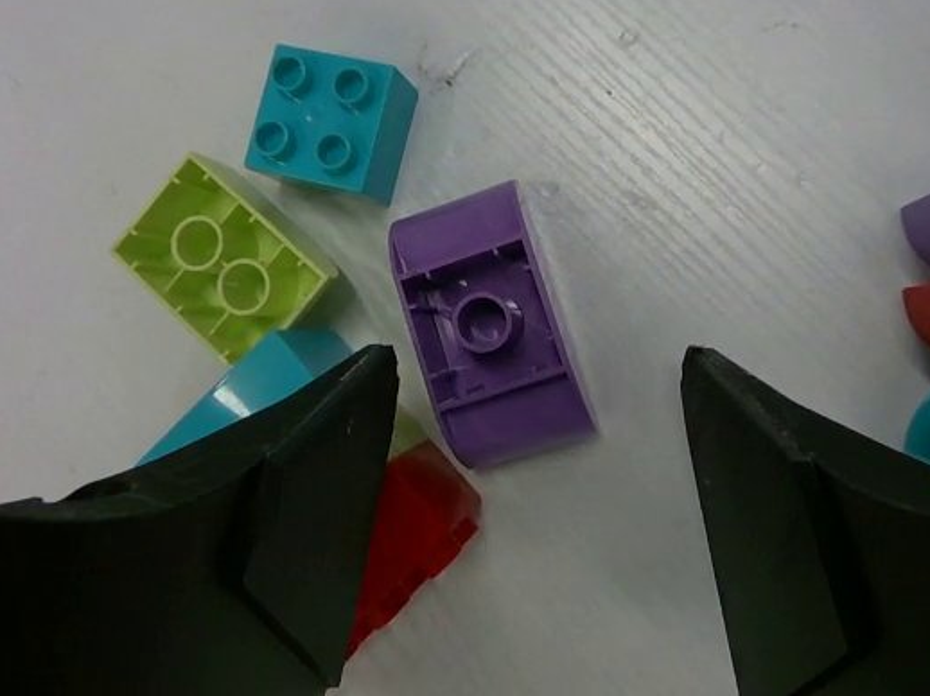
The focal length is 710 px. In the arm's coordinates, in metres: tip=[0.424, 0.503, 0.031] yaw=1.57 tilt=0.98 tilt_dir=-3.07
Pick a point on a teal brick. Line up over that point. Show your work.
Teal brick: at (331, 121)
Where the gripper would land: (538, 361)
Error right in the image ≈ -0.049 m
Error up in the image ≈ 0.056 m
Image right, in the arm's axes = (cos(yaw), sin(yaw)) = (cos(1.57), sin(1.57)) = (0.001, 1.000)
Image up, in the arm's axes = (-sin(yaw), cos(yaw)) = (-1.000, 0.001)
Move = error right × image right + error up × image up = -0.049 × (0.001, 1.000) + 0.056 × (-1.000, 0.001) = (-0.056, -0.049) m
Target = tip + move = (0.424, 0.503) + (-0.056, -0.049) = (0.368, 0.454) m
Distance to move = √((-0.056)² + (-0.049)²) = 0.074 m
Lined up already (within 0.02 m)? 0.074 ≥ 0.02, so no
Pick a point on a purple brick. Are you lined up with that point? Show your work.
Purple brick: at (491, 321)
Where the gripper would land: (538, 361)
Error right in the image ≈ -0.012 m
Error up in the image ≈ 0.008 m
Image right, in the arm's axes = (cos(yaw), sin(yaw)) = (cos(1.57), sin(1.57)) = (0.001, 1.000)
Image up, in the arm's axes = (-sin(yaw), cos(yaw)) = (-1.000, 0.001)
Move = error right × image right + error up × image up = -0.012 × (0.001, 1.000) + 0.008 × (-1.000, 0.001) = (-0.008, -0.012) m
Target = tip + move = (0.424, 0.503) + (-0.008, -0.012) = (0.416, 0.491) m
Distance to move = √((-0.008)² + (-0.012)²) = 0.014 m
Lined up (within 0.02 m)? 0.014 < 0.02, so yes
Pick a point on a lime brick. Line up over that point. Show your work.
Lime brick: at (225, 257)
Where the gripper would land: (538, 361)
Error right in the image ≈ -0.074 m
Error up in the image ≈ 0.024 m
Image right, in the arm's axes = (cos(yaw), sin(yaw)) = (cos(1.57), sin(1.57)) = (0.001, 1.000)
Image up, in the arm's axes = (-sin(yaw), cos(yaw)) = (-1.000, 0.001)
Move = error right × image right + error up × image up = -0.074 × (0.001, 1.000) + 0.024 × (-1.000, 0.001) = (-0.024, -0.074) m
Target = tip + move = (0.424, 0.503) + (-0.024, -0.074) = (0.400, 0.429) m
Distance to move = √((-0.024)² + (-0.074)²) = 0.078 m
Lined up already (within 0.02 m)? 0.078 ≥ 0.02, so no
